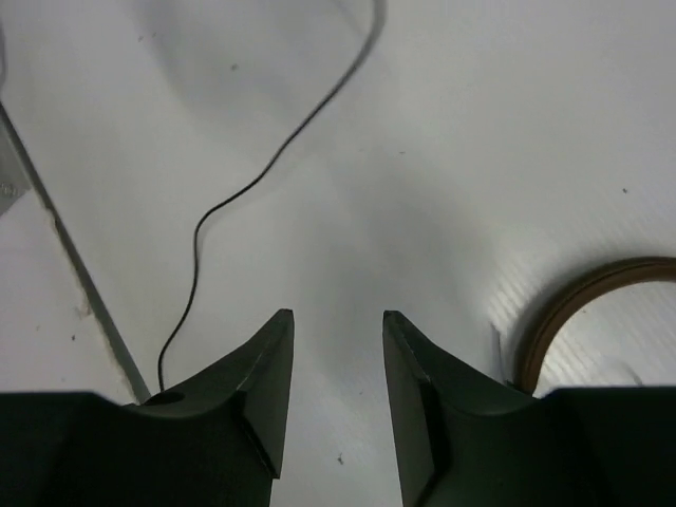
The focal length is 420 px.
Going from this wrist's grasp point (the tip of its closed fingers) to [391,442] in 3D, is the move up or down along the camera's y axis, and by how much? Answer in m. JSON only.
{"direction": "down", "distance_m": 0.099}

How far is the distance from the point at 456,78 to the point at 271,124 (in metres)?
0.133

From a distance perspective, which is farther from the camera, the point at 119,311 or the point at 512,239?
the point at 119,311

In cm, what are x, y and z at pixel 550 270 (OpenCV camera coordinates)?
(12.4, 0.7, 25.0)

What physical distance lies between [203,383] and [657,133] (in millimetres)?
277

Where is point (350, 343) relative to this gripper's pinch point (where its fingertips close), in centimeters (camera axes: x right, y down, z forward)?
(0.6, 3.6, 13.4)

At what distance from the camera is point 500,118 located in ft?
0.857

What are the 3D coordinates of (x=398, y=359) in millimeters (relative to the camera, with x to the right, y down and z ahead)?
(14, 26, 107)

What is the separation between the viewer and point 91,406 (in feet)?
0.114

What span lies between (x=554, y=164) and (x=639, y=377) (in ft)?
0.435

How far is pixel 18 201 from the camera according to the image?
36.7 cm

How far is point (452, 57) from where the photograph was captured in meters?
0.271

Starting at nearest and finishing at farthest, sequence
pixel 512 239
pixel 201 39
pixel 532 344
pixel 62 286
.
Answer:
1. pixel 532 344
2. pixel 512 239
3. pixel 201 39
4. pixel 62 286

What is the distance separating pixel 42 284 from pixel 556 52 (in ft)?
1.421

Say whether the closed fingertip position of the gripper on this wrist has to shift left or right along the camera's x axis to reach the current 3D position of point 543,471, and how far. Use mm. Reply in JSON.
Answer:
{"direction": "right", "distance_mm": 22}

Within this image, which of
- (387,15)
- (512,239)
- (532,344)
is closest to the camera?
(532,344)

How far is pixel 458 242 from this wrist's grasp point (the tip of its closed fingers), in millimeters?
142

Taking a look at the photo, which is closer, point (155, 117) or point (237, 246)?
point (237, 246)

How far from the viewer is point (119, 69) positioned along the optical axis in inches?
13.67

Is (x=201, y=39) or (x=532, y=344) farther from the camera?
(x=201, y=39)

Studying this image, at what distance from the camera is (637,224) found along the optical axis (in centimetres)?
23.8

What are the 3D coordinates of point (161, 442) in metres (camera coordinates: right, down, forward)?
(-0.021, 0.020, 0.046)

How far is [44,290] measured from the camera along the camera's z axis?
356 mm

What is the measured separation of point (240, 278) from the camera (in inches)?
12.11

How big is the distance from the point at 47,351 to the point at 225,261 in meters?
0.188

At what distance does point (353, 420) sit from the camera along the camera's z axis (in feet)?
0.919

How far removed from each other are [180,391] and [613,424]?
7.1 cm
